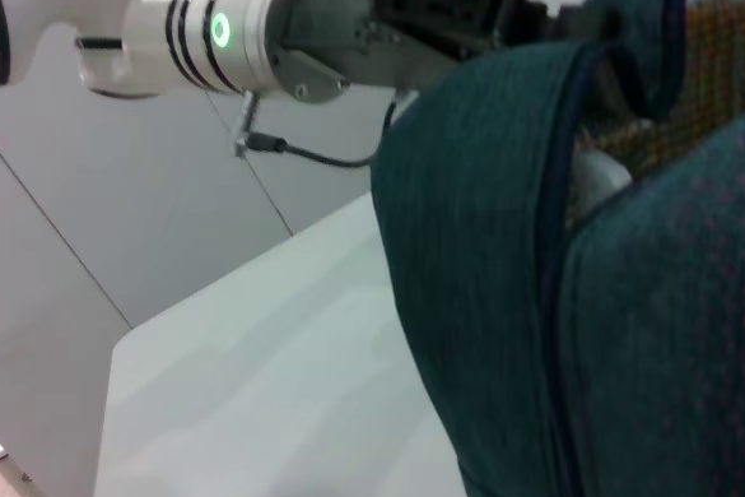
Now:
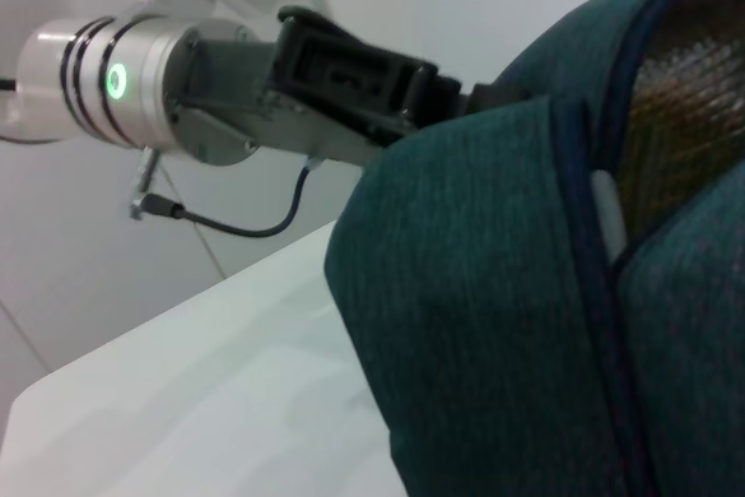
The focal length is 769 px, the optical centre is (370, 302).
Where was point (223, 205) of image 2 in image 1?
[292, 168]
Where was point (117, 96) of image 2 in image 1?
[222, 44]
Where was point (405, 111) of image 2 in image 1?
[496, 32]
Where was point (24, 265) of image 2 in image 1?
[107, 230]
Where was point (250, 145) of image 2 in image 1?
[341, 84]
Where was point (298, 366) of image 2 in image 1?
[379, 304]
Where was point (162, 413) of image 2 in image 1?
[254, 349]
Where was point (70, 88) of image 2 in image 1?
[176, 42]
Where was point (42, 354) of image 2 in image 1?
[126, 315]
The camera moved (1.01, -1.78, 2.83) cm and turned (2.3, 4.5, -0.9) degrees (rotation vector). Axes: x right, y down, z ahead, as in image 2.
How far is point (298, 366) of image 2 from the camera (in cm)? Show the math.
Match in image 1: (379, 304)
Lens distortion: small
With the camera's turn undone = (379, 304) rotated by (-2.3, -4.5, 0.9) degrees = (318, 335)
Disparity in y = 335 - 366 = -31 px
Pixels from centre = 335 - 302 = 33 px
Depth = (focal length × move down - pixels from centre × move ahead) / disparity = (769 × (-1.78) - 33 × 2.83) / (-31) = (-1368.82 - 93.39) / (-31) = -1462.21 / (-31) = 47.2 cm
